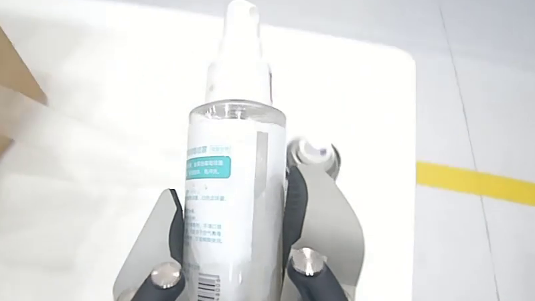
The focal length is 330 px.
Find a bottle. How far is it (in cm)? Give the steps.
Position in the image: (236, 134)
Endpoints: (185, 187), (284, 190)
Size in pixels = sqrt((284 - 185)**2 + (190 - 187)**2) = 99 px
True size ~ 3.4 cm
Distance = focal length * true size / size in pixels = 330 * 3.4 / 99 = 11.3 cm
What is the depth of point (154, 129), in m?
0.36
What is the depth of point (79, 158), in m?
0.34
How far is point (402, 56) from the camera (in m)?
0.44
